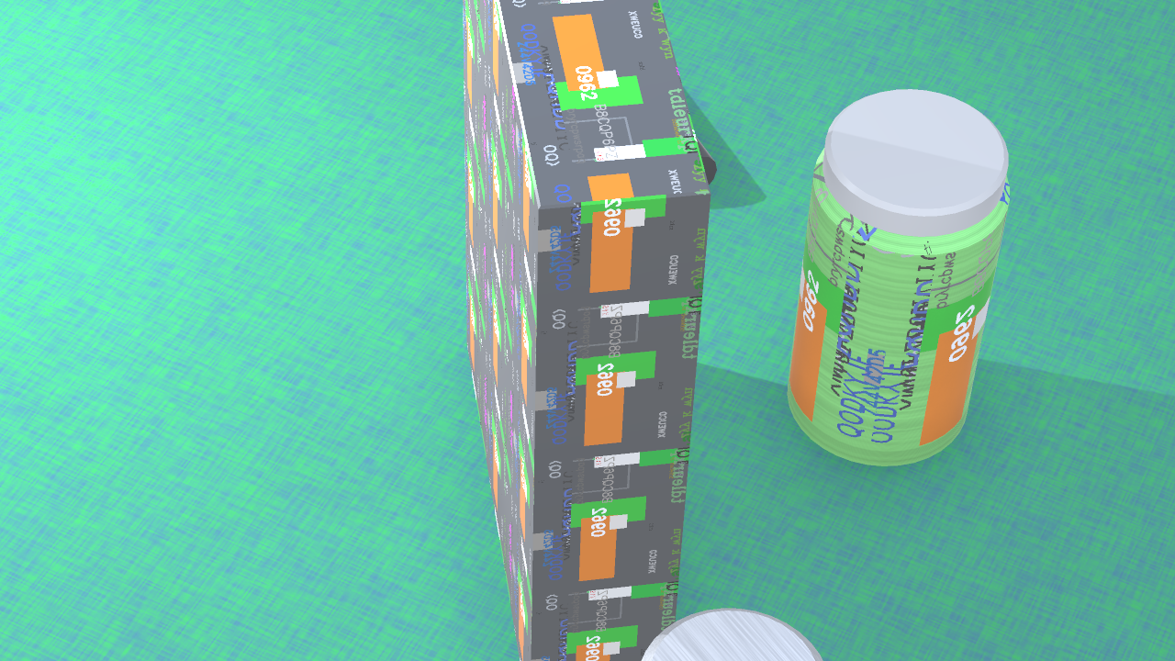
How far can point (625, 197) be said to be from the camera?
82.8 cm

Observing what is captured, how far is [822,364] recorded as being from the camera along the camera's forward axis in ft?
3.570

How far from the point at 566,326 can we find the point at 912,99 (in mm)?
246

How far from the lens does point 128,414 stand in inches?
44.55

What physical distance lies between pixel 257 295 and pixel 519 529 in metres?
0.237

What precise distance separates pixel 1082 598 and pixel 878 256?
0.561ft

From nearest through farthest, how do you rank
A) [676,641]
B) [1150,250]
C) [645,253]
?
[645,253] < [676,641] < [1150,250]

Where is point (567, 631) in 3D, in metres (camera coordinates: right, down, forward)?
(-0.007, 0.112, 0.990)

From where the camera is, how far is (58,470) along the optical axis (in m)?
1.110

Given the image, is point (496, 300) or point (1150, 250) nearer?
point (496, 300)

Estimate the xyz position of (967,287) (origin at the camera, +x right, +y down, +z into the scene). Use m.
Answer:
(0.149, -0.017, 1.045)

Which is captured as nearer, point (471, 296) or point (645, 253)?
point (645, 253)

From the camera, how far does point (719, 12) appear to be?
131.7cm

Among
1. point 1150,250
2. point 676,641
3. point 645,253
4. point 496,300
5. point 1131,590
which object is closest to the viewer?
point 645,253

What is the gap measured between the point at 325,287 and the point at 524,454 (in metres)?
0.263

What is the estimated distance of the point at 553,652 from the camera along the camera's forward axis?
999mm

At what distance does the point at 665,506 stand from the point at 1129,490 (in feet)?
0.868

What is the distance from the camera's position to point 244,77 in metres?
1.276

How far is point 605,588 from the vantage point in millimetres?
974

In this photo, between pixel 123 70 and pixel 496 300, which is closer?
pixel 496 300

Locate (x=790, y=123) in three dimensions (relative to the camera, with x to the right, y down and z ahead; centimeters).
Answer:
(9.7, -9.8, 126.4)

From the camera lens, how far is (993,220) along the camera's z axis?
40.64 inches

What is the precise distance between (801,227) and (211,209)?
270 millimetres
